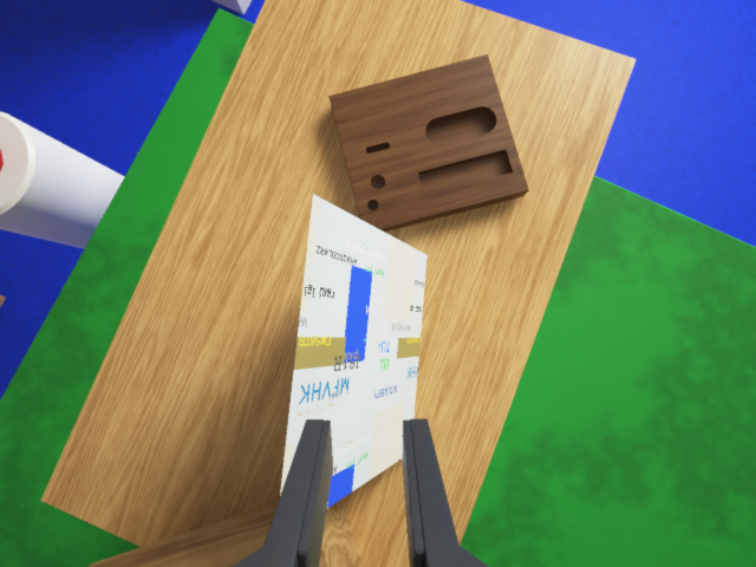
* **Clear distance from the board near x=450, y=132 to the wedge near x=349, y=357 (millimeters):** 10mm
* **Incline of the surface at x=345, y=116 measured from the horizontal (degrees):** 0 degrees
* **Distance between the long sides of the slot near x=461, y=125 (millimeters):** 22mm
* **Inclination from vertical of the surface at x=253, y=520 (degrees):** 0 degrees
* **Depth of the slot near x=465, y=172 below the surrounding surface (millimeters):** 5mm
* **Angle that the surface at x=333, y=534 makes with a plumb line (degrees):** 0 degrees
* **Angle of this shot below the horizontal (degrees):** 84 degrees
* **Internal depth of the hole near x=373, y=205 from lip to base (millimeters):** 5mm
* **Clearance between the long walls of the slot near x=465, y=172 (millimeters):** 19mm
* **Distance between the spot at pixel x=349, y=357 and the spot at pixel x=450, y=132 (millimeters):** 197mm
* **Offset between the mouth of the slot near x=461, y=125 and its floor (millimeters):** 8mm
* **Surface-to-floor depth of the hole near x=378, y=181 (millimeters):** 4mm
